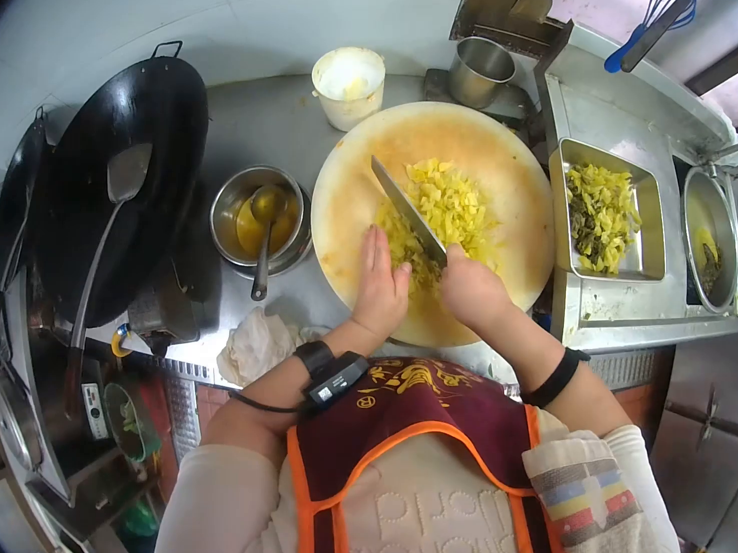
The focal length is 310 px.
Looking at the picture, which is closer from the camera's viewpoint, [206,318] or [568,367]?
[568,367]

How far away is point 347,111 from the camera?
1.459 ft

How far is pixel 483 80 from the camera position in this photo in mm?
412

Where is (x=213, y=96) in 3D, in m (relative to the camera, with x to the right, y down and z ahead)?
(-0.342, -0.386, 0.516)

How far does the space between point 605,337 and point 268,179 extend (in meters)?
0.62

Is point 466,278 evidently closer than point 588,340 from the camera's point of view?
Yes

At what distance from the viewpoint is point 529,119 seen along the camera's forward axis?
50.1 cm

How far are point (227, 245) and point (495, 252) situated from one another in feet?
1.41

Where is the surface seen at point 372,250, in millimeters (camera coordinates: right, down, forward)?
(4, -33, 397)

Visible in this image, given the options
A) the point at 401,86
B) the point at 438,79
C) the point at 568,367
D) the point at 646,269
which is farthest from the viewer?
the point at 401,86

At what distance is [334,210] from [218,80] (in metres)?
0.44

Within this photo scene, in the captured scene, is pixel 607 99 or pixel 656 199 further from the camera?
pixel 607 99

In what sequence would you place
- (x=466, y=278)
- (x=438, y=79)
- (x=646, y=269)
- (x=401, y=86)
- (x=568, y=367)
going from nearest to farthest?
(x=568, y=367) → (x=466, y=278) → (x=646, y=269) → (x=438, y=79) → (x=401, y=86)

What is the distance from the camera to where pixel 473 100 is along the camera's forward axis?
45.9 cm

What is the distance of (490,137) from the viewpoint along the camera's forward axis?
0.43m

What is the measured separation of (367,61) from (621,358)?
1691mm

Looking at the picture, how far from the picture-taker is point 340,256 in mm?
439

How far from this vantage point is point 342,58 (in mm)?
416

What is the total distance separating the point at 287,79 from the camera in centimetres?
52.2

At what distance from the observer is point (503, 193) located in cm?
43.8

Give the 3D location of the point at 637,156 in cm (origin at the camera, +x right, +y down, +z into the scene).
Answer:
(52.3, -24.4, 39.7)

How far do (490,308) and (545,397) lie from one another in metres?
0.11

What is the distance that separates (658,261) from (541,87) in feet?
1.23
